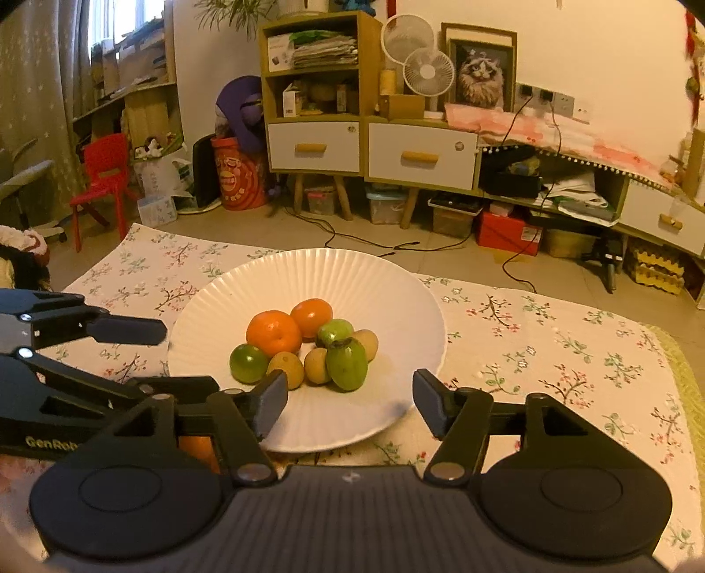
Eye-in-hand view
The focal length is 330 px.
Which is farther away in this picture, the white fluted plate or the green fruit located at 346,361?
white fluted plate
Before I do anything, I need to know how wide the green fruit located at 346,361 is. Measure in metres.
0.026
